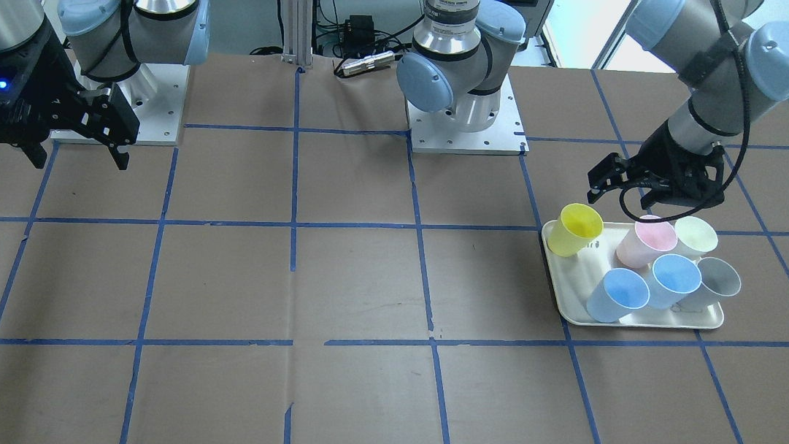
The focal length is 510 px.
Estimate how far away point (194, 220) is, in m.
0.96
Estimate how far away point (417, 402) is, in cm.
80.9
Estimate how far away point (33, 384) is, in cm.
79.7
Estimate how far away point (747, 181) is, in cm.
108.2
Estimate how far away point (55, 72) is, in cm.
44.1
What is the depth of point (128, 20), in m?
0.90
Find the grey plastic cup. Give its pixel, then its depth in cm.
(718, 279), 89.4 cm
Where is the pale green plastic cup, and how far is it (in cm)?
(694, 236), 93.9 cm
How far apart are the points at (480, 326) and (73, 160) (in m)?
0.86
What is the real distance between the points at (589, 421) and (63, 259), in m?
0.93
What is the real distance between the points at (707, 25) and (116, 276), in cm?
91.6
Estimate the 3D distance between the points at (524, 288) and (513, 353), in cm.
13.3
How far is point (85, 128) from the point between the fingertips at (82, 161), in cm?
8.1
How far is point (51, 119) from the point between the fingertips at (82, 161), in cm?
8.7
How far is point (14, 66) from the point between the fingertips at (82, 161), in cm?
16.1
